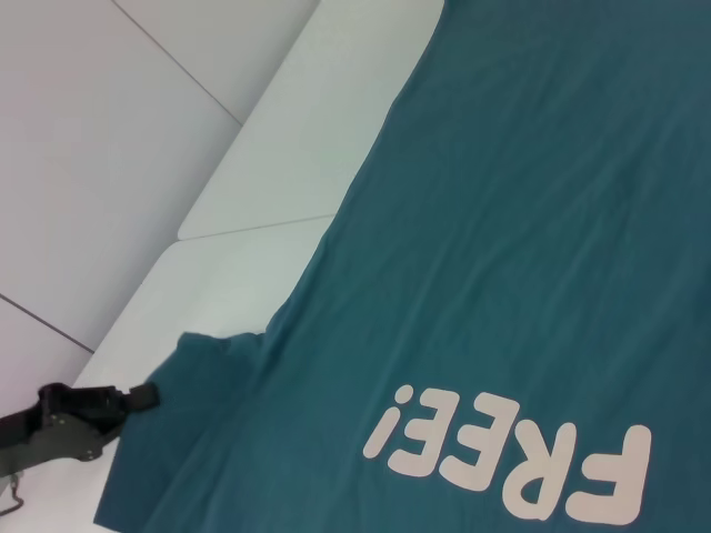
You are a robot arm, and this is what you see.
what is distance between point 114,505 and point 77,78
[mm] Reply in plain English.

572mm or so.

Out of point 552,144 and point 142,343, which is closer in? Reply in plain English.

Pretty sure it's point 552,144.

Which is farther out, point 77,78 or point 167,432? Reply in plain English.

Point 77,78, I'd say.

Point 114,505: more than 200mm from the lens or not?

Yes.

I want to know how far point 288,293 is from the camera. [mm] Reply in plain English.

Estimated at 601mm.

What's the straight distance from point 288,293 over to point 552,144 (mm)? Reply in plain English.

Roughly 260mm.

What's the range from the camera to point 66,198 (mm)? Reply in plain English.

Around 857mm.

